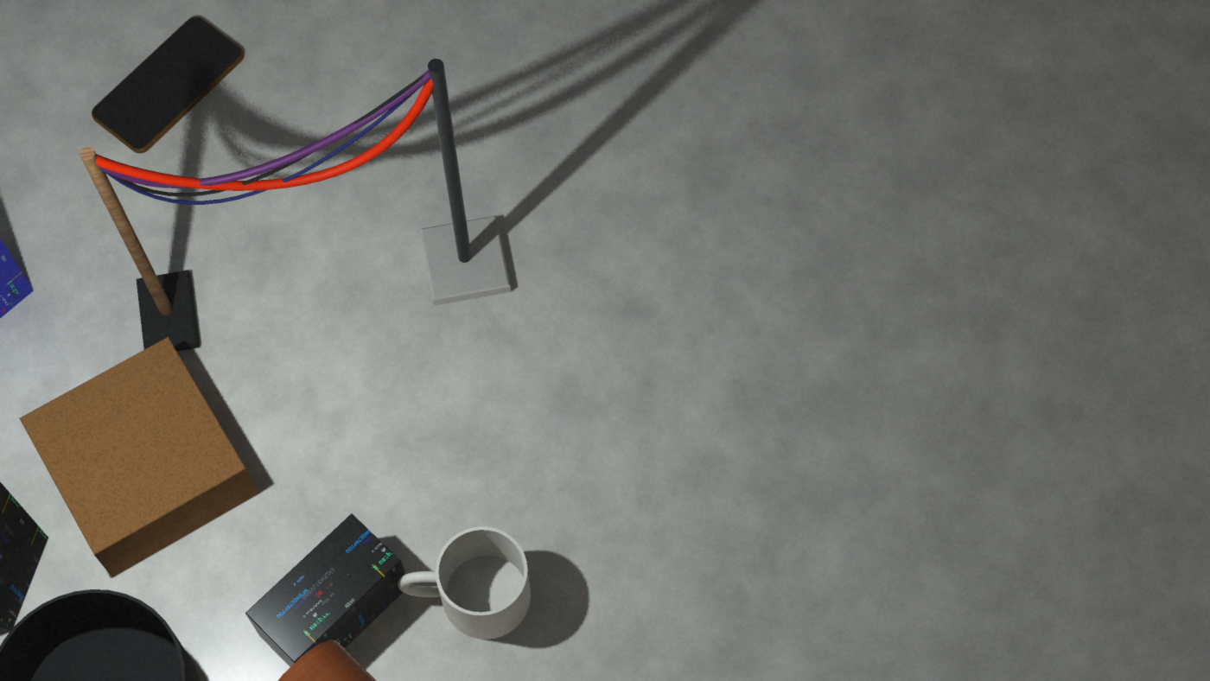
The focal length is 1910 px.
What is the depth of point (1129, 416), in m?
1.836
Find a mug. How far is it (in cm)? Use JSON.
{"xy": [478, 582], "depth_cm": 176.4}
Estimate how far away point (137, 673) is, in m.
1.730
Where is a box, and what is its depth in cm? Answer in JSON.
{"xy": [138, 457], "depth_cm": 174.2}
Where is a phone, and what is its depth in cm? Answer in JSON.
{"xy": [167, 85], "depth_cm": 197.4}
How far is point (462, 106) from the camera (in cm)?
197.3
